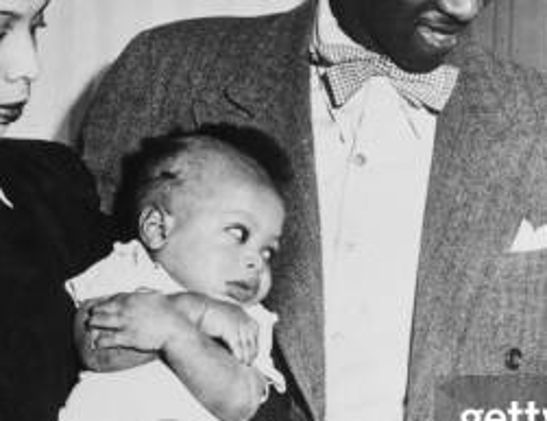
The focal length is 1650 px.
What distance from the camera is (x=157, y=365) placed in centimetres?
129

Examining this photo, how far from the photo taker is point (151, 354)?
1.28m

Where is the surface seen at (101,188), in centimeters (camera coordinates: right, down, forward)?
(-16, -2, 157)

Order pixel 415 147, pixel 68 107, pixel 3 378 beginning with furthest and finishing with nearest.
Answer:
pixel 68 107, pixel 415 147, pixel 3 378

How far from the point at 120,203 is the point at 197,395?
310 millimetres

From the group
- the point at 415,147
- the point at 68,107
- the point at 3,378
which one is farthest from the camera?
the point at 68,107

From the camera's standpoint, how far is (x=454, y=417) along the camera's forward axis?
1503 millimetres

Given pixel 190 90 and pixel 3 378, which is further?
pixel 190 90

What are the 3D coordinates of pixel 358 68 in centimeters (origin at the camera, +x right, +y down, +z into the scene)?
(8, -14, 161)

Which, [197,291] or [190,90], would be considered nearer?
[197,291]

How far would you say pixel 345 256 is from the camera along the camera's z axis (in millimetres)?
1572

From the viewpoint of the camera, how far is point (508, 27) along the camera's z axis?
1.94m

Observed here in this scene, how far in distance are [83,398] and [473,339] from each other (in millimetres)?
438

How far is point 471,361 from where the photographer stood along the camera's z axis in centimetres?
153

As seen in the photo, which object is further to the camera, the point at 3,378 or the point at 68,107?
the point at 68,107

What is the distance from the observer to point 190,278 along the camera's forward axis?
1.35 meters

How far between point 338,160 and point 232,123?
11cm

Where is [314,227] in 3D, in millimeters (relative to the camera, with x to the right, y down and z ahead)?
(39, 17, 1564)

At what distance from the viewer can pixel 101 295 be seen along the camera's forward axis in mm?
1307

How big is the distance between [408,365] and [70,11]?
74 cm

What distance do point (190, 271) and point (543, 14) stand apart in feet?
2.51

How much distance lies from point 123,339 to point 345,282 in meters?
0.35

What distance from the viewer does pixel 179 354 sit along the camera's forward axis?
49.9 inches
